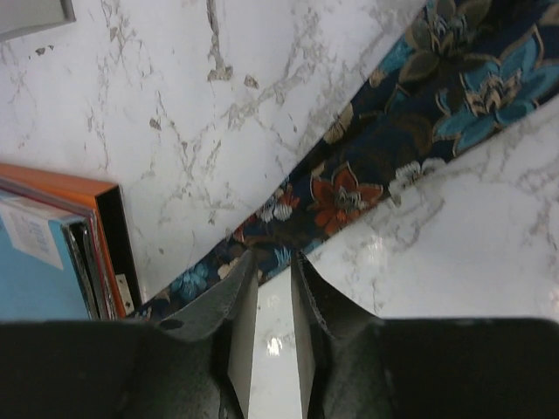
Quick one: depth of pixel (x=149, y=65)? Answer in inches. The camera is 8.0 inches from pixel (x=149, y=65).
Which one's nearer, pixel (x=327, y=102) or pixel (x=268, y=307)? The closer one is pixel (x=327, y=102).
What's the camera depth reading for pixel (x=372, y=41)? Answer in inches. 5.4 inches.
By what amount is pixel (x=168, y=187) deeper than pixel (x=300, y=99)? Answer in inches. Roughly 2.7 inches farther from the camera.
I'd like to know the distance between pixel (x=149, y=65) and pixel (x=327, y=102). Answer in inches. Somewhere around 4.6 inches.
Tell me how far into the scene pixel (x=239, y=160) sits, measured from the camera. Answer in inches. Maybe 7.5 inches.
